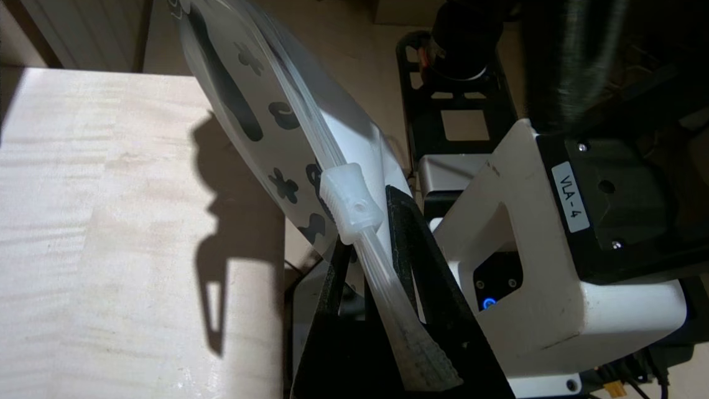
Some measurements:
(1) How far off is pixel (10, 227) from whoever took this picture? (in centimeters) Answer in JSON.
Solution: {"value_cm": 26.0}
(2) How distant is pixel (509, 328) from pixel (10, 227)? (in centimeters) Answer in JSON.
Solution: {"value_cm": 34.3}
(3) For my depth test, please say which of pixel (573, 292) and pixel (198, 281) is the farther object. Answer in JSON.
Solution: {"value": "pixel (198, 281)"}
